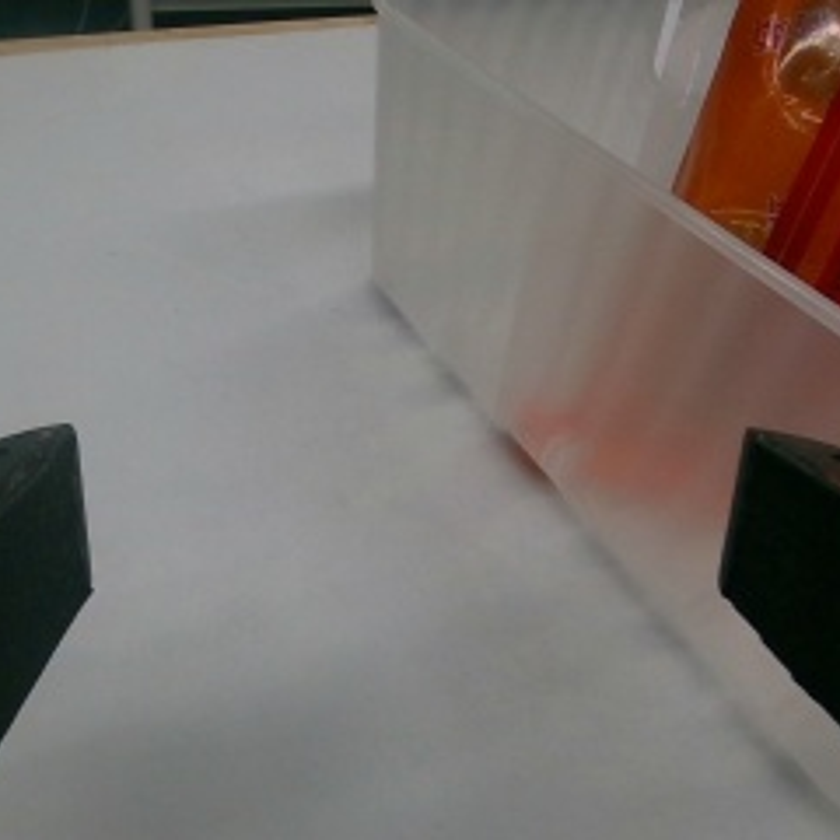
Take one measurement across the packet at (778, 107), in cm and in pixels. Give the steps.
Real size ≈ 2.7 cm
Endpoints: (714, 79), (816, 124)
Apparent size = √((816 - 714)² + (124 - 79)²) = 111 px
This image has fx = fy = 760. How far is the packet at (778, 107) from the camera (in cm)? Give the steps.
Depth = focal length · real size / apparent size = 760 · 2.7 / 111 = 18.5 cm
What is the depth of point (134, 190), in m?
0.294
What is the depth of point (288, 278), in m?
0.265
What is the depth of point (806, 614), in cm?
9.0
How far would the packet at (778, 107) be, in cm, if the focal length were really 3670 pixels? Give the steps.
Depth = focal length · real size / apparent size = 3670 · 2.7 / 111 = 89.3 cm
